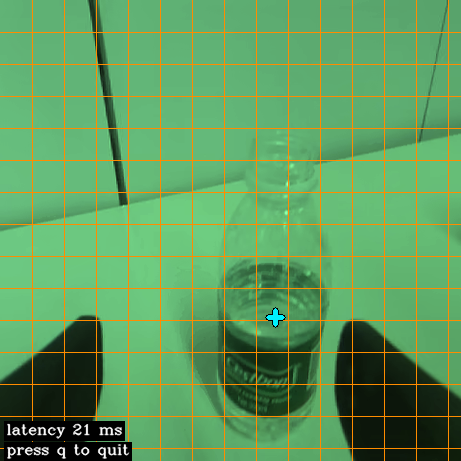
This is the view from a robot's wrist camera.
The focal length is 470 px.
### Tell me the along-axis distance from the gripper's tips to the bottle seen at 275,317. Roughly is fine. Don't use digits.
Nine centimetres.

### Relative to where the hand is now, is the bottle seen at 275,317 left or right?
Right.

